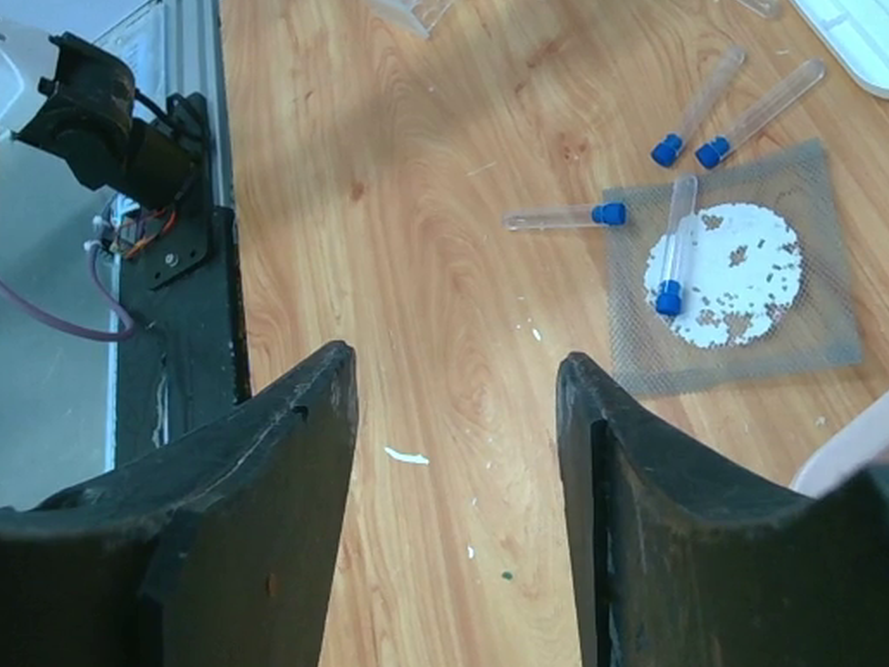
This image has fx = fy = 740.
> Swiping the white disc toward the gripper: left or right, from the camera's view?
Left
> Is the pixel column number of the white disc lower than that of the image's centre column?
No
